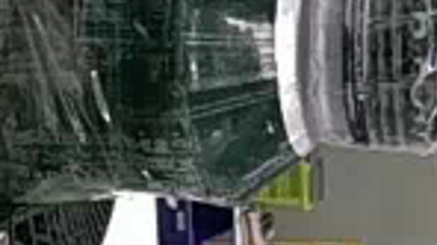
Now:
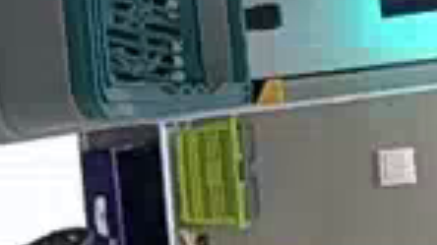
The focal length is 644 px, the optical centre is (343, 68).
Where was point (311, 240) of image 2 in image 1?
[374, 228]
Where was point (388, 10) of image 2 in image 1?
out of view
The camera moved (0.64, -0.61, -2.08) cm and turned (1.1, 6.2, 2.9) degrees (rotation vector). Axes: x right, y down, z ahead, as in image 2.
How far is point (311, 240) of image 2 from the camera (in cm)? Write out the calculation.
Match in image 1: (374, 228)
Lens distortion: small
With the camera's turn undone = (374, 228) rotated by (-1.1, -6.2, -2.9) degrees = (313, 241)
Parallax in x = 313 - 311 = 2 px, too small to triangulate
Depth by eye: about 224.5 cm
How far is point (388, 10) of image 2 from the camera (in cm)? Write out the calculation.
Match in image 1: out of view, so can't triangulate
Depth by eye: about 163.4 cm
